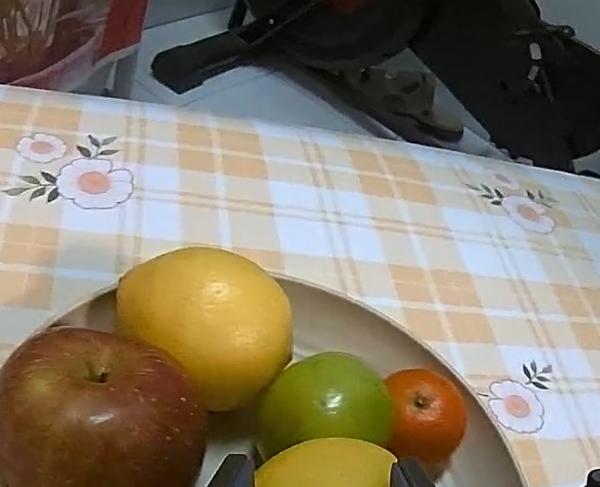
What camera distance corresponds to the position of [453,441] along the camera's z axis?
9.58 inches

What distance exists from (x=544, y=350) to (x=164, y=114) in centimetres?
25.2

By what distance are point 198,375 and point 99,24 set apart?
0.798 metres

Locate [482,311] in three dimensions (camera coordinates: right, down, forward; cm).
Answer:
(9.4, 3.4, 34.2)

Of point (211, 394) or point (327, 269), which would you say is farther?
point (327, 269)

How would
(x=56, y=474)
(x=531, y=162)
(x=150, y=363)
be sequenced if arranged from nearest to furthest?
(x=56, y=474)
(x=150, y=363)
(x=531, y=162)

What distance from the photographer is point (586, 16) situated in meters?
1.272

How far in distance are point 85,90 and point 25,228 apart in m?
0.730

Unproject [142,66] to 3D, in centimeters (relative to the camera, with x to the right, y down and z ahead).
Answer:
(-31.9, -36.3, 133.3)

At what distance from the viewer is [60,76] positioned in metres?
0.867

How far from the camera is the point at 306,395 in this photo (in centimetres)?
21.6

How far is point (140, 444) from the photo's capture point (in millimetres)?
171

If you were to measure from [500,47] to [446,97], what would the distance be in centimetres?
29.5

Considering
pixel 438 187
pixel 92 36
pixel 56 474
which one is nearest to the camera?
pixel 56 474

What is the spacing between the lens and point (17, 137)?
1.101 feet

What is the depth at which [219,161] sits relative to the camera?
370mm

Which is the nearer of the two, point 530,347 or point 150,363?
point 150,363

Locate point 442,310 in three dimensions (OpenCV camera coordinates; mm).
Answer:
(71, 33, 335)

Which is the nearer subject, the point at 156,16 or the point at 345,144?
the point at 345,144

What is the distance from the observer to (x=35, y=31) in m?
0.772

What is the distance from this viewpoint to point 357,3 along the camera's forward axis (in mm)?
1276

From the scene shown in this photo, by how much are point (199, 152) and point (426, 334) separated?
0.158m

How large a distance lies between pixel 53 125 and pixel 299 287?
6.92 inches
